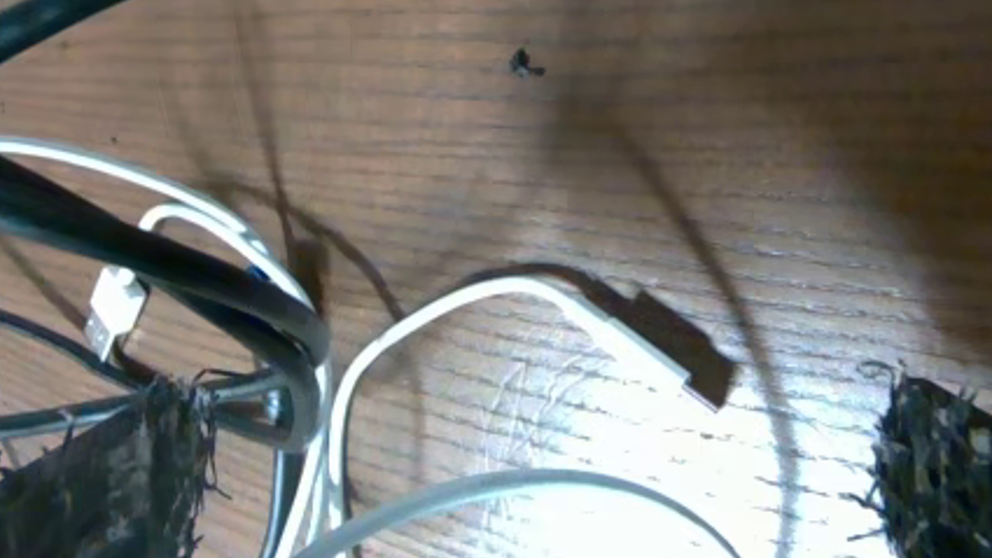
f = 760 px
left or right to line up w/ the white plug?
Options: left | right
left
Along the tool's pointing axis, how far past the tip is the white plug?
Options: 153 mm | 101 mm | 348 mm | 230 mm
101 mm
